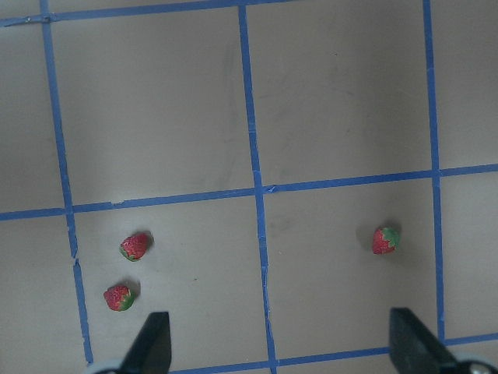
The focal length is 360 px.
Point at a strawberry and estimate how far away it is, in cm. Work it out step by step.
Position in the image: (386, 238)
Edges: (373, 240), (398, 240)
Size in pixels = 398 − 373 = 25 px
Physical size ≈ 3.1 cm
Depth = focal length × physical size ÷ size in pixels = 360 × 3.1 ÷ 25 = 44.6 cm
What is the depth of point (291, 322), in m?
0.491
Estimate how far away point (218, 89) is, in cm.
45.9
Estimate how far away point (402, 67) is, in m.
0.467
